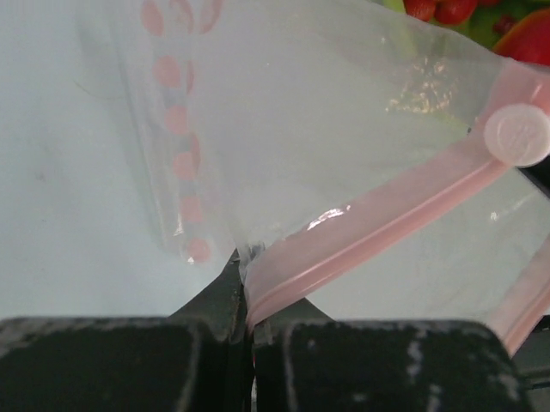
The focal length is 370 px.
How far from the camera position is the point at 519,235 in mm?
378

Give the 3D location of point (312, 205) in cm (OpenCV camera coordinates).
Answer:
(3.7, 0.0, 37.7)

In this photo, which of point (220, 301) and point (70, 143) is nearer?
point (220, 301)

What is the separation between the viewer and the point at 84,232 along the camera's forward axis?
38.2 centimetres

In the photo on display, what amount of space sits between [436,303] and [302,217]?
164 mm

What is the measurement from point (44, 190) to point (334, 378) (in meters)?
0.428

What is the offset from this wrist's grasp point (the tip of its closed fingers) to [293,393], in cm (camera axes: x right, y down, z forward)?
(1.1, -0.3, -11.6)

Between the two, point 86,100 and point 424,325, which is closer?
point 424,325

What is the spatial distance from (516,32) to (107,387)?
1.288ft

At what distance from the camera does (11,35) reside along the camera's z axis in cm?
36.2

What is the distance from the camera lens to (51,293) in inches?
15.28

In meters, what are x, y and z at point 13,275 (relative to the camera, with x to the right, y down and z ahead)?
(-0.286, 0.076, 0.386)

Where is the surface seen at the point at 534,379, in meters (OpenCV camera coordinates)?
(0.271, 0.182, 0.397)

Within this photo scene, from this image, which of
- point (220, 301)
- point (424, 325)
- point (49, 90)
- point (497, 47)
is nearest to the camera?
point (424, 325)

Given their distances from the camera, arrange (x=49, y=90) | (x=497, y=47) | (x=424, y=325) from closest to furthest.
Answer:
1. (x=424, y=325)
2. (x=497, y=47)
3. (x=49, y=90)

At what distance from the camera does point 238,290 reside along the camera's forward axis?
0.097m

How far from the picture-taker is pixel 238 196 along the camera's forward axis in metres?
0.381

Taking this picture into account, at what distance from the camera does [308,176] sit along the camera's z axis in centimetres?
37.8

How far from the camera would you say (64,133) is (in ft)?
1.221

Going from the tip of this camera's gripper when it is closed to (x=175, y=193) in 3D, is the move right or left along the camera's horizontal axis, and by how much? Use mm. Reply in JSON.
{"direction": "left", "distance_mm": 94}

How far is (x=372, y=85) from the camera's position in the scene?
373 millimetres

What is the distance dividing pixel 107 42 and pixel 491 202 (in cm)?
41.7

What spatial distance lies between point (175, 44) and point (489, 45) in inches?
11.96

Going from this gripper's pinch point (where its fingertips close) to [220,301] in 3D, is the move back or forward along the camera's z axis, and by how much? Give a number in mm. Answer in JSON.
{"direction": "back", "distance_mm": 61}

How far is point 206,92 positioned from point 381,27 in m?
0.180

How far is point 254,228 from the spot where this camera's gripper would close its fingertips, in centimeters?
23.1
